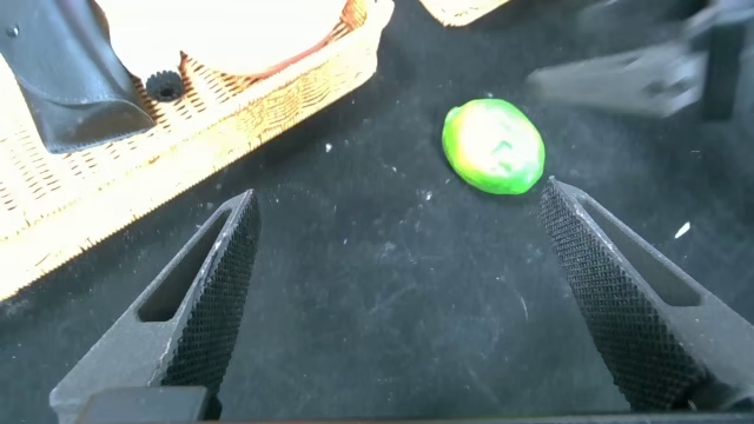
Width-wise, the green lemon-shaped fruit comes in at 7 cm.
